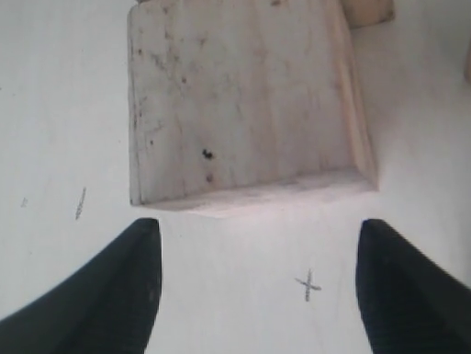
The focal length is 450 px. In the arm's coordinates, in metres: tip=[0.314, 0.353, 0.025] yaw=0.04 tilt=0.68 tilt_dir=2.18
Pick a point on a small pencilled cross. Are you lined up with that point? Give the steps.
Small pencilled cross: at (307, 284)
Spot straight below the gripper: (303, 239)
Gap right in the picture ≈ 0.001 m
Gap up in the picture ≈ -0.015 m
Picture right, in the arm's axes = (cos(yaw), sin(yaw)) = (cos(0.04), sin(0.04)) = (0.999, 0.040)
Picture up, in the arm's axes = (-sin(yaw), cos(yaw)) = (-0.040, 0.999)
Move = gap right × picture right + gap up × picture up = 0.001 × (0.999, 0.040) + (-0.015) × (-0.040, 0.999) = (0.002, -0.015) m
Target = tip + move = (0.314, 0.353) + (0.002, -0.015) = (0.316, 0.338) m
Length of the move = √(0.002² + (-0.015)²) = 0.015 m
Lined up (within 0.02 m)? 0.015 < 0.02, so yes
